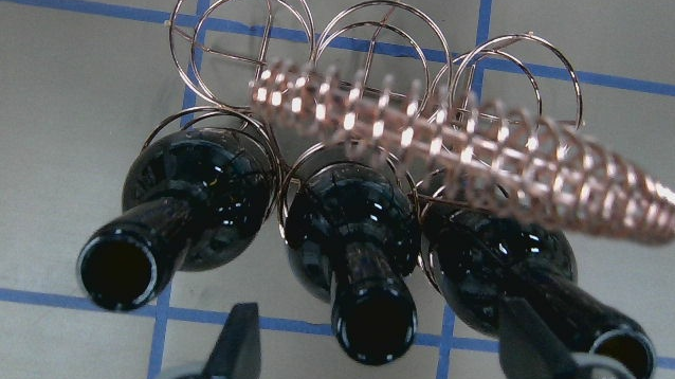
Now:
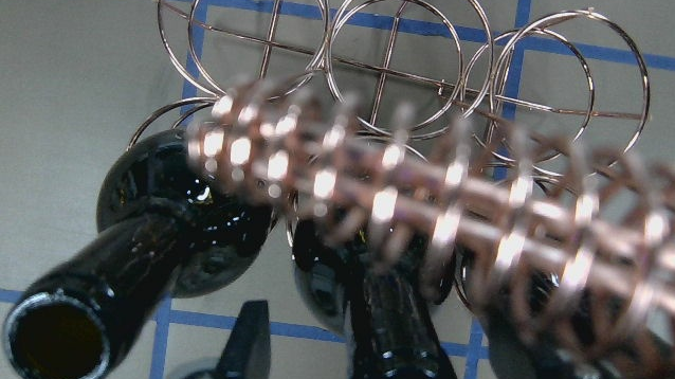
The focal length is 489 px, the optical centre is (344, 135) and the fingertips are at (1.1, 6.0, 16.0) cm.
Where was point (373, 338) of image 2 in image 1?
[349, 274]
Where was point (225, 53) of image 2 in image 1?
[221, 72]
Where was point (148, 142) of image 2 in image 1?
[161, 142]
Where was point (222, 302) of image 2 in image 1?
[216, 299]
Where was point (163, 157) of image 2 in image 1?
[176, 152]
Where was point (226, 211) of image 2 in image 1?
[231, 197]
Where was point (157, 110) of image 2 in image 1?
[164, 120]
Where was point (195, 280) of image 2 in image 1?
[202, 254]
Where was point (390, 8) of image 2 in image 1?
[367, 33]
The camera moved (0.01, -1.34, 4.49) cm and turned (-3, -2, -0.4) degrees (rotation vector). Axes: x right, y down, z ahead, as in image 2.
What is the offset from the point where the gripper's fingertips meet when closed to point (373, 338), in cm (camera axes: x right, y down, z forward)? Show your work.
In image 1: (349, 274)
Lens distortion: small
Corrected for the turn = (349, 274) rotated by (3, 2, 0.4) degrees = (365, 247)
Disparity in y = 247 - 338 = -91 px
Pixels from centre = 247 - 135 = 112 px
Depth = (focal length · move down - pixels from centre · move ahead) / disparity = (489 · (-1.34) - 112 · 4.49) / (-91) = (-655.26 - 502.88) / (-91) = -1158.14 / (-91) = 12.7 cm
Right of the camera = (x - centre x) · depth / focal length = (373 - 344) · 12.7 / 489 = 0.8 cm
Down from the camera = (y - centre y) · depth / focal length = (338 - 135) · 12.7 / 489 = 5.3 cm
From the fingertips = (right, down, depth) - fingertips = (0.8, 5.3, 12.7) - (1.1, 6.0, 16.0) = (-0.3, -0.7, -3.3) cm
Between the fingers? maybe
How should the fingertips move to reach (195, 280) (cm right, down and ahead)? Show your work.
In image 1: (202, 254)
Lens distortion: small
Corrected for the turn = (202, 254) rotated by (3, 2, 0.4) degrees = (221, 225)
Disparity in y = 225 - 280 = -55 px
Pixels from centre = 225 - 135 = 90 px
Depth = (focal length · move down - pixels from centre · move ahead) / disparity = (489 · (-1.34) - 90 · 4.49) / (-55) = (-655.26 - 404.1) / (-55) = -1059.36 / (-55) = 19.3 cm
Right of the camera = (x - centre x) · depth / focal length = (195 - 344) · 19.3 / 489 = -5.9 cm
Down from the camera = (y - centre y) · depth / focal length = (280 - 135) · 19.3 / 489 = 5.7 cm
From the fingertips = (right, down, depth) - fingertips = (-5.9, 5.7, 19.3) - (1.1, 6.0, 16.0) = (-7.0, -0.3, 3.3) cm
Between the fingers? no
